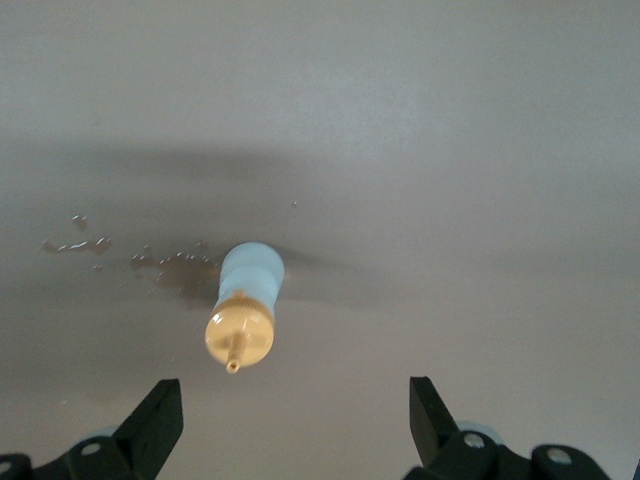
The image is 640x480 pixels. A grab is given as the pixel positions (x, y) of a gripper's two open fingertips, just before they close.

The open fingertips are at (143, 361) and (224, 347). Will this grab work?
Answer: No

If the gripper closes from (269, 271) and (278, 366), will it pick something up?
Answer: No

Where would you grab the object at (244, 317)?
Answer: [[195, 315], [287, 328]]

